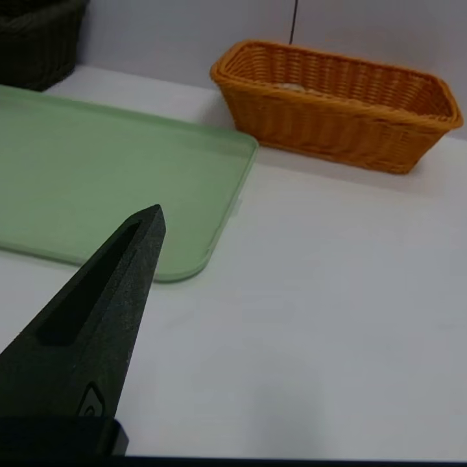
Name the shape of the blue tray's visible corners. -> The tray is green rather than blue, and its visible corners are rounded.
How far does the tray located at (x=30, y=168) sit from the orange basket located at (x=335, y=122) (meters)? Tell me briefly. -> Roughly 0.322 m in a straight line.
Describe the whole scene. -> A flat green tray lies on a white surface, with an orange-brown woven basket behind it to the right and part of a dark basket at the upper left. A pointed black gripper finger reaches in from the lower left. The right front part of the surface is clear, and a pale wall stands behind everything.
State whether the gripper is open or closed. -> Only one gripper finger is clearly visible, so I can't tell whether the gripper is open or closed.
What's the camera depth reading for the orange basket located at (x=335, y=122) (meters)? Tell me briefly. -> Depth: 0.477 m.
